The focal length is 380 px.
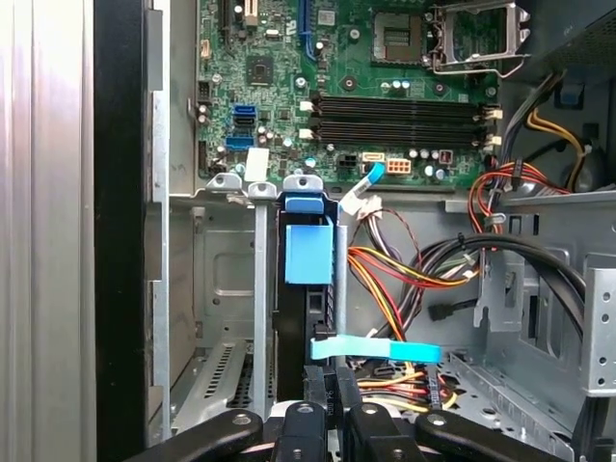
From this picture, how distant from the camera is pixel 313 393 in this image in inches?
5.19

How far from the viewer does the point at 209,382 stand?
9.23 inches

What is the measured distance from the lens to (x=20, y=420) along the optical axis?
12.54 inches

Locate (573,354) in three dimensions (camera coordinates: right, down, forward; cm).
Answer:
(16.2, 7.5, 22.9)

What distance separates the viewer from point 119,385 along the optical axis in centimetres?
14.9

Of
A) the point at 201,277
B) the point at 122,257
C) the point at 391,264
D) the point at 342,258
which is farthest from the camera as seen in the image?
the point at 201,277

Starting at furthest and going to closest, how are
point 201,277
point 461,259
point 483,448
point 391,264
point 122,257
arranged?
point 201,277, point 461,259, point 391,264, point 122,257, point 483,448

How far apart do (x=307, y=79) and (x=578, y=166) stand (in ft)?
0.714

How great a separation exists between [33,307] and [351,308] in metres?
0.269

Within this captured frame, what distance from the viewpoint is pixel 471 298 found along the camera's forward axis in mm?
333

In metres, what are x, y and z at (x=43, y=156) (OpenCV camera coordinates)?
(-0.218, -0.061, 0.313)

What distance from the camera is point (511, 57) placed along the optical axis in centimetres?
29.3

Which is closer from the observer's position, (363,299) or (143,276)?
(143,276)

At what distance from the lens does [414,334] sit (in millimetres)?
335

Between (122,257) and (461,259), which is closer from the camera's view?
(122,257)

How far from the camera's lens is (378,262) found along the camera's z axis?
277 mm

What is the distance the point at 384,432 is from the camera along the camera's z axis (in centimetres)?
9.6

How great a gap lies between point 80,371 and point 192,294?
122 millimetres

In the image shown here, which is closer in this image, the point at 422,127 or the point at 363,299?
the point at 422,127

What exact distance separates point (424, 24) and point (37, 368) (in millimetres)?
432

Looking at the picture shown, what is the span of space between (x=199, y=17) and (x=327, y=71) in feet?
0.360

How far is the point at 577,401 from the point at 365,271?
14.9 cm

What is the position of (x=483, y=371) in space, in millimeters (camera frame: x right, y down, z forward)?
(144, 115, 308)
